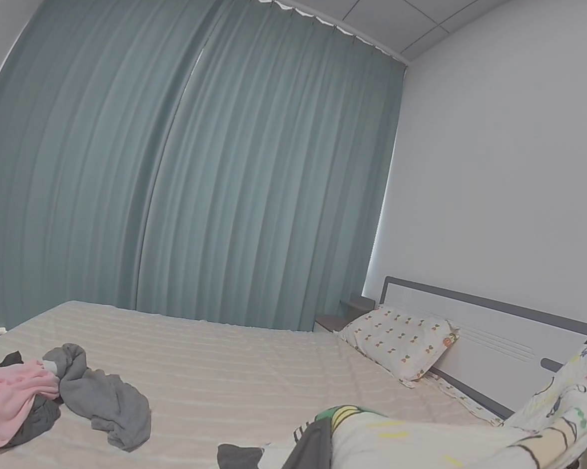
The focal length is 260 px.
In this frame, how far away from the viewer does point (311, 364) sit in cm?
103.2

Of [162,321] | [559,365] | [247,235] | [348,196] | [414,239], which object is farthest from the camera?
[348,196]

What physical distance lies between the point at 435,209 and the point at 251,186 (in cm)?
121.5

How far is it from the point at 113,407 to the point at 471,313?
138.5cm

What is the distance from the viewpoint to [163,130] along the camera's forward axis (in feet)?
5.367

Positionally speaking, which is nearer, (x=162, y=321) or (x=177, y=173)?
(x=162, y=321)

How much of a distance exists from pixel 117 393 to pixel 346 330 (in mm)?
1267

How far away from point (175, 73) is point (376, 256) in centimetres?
199.5

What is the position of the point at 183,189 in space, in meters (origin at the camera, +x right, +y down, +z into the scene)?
(-0.719, -0.308, 1.679)

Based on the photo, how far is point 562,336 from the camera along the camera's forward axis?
575 millimetres

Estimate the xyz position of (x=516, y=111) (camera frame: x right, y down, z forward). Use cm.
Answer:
(111.4, -71.5, 102.3)

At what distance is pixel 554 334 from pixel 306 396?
3.137 ft

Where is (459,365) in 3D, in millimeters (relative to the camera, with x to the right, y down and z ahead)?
(785, 600, 960)

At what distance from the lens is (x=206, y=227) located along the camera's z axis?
5.619 feet

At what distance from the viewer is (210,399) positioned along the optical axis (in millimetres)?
650

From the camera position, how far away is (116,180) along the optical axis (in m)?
1.551

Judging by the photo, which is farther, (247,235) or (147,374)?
(247,235)

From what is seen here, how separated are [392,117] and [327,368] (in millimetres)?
2106

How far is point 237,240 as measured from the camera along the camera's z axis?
1769 mm

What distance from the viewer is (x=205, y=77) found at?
5.655 ft

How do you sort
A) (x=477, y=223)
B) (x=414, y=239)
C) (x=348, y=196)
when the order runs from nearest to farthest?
(x=477, y=223), (x=414, y=239), (x=348, y=196)

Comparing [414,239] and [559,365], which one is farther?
[414,239]

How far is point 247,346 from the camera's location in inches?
44.62
